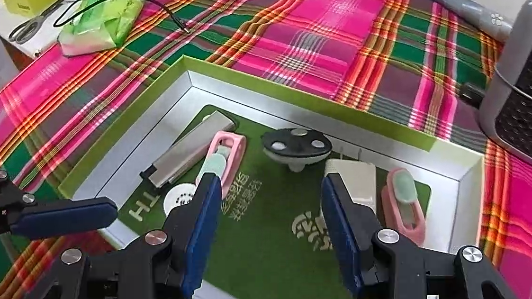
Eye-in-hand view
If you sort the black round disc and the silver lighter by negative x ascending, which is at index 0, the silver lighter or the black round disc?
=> the black round disc
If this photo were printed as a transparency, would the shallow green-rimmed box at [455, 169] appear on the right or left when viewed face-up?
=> right
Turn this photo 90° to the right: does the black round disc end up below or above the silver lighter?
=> below
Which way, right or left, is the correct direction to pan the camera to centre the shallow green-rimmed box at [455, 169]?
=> right
